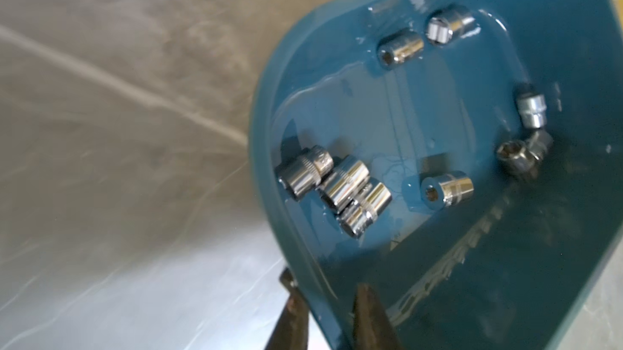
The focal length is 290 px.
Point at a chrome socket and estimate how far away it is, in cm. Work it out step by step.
Location: (446, 190)
Edges: (421, 196), (472, 183)
Size in pixels = √((472 − 421)² + (196 − 183)²) = 53 px
True size ≈ 3.2 cm
Distance = focal length × true size / size in pixels = 290 × 3.2 / 53 = 17.5 cm
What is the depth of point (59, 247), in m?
0.108
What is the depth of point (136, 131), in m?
0.122
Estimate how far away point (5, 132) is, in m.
0.105
